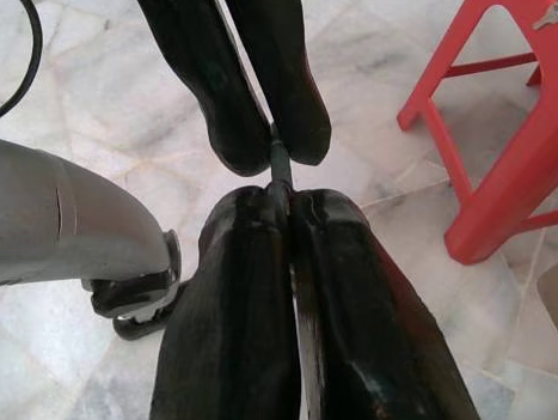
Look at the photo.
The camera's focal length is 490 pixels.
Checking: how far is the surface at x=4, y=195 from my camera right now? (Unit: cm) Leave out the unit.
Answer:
27.3
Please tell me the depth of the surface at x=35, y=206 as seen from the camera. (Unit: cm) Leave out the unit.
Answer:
29.3
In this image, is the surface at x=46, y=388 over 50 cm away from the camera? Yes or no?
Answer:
Yes
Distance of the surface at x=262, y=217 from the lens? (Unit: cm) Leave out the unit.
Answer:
7.9
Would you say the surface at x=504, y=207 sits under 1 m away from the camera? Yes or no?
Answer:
Yes
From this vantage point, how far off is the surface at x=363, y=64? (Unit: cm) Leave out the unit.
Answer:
103.3
